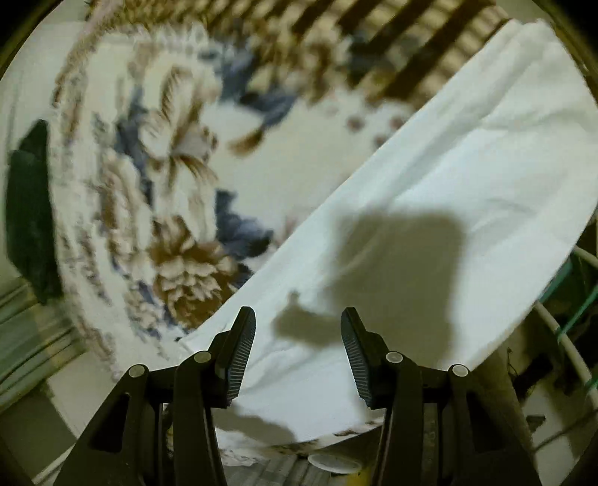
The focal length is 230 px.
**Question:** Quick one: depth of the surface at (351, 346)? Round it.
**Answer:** Around 4 in.

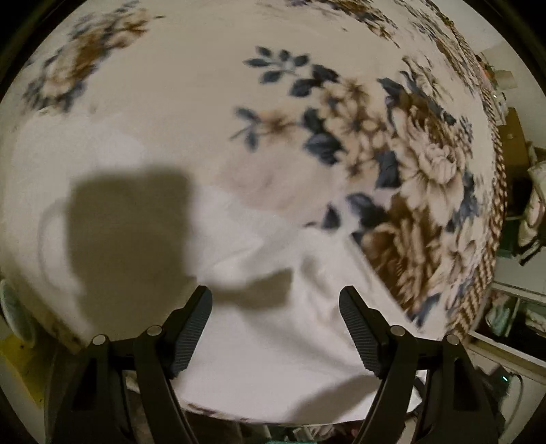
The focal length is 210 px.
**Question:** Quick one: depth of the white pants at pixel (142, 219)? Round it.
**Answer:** Around 5 in.

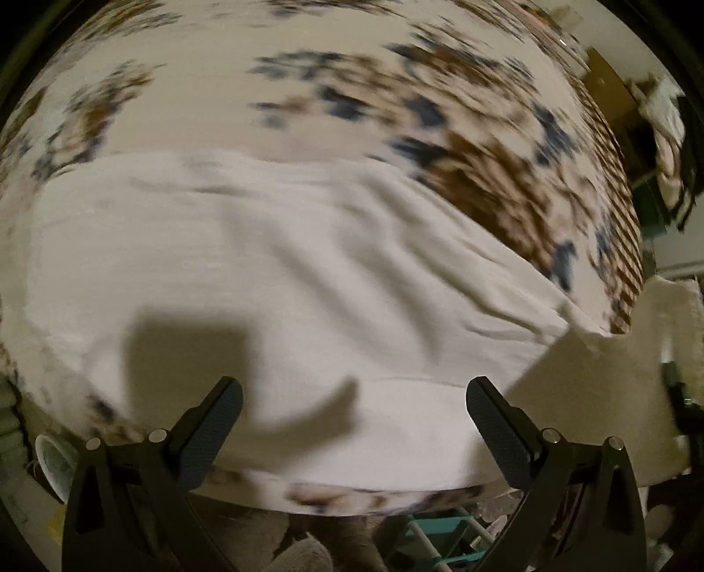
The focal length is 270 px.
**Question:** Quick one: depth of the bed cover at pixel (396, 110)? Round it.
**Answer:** Around 8 in.

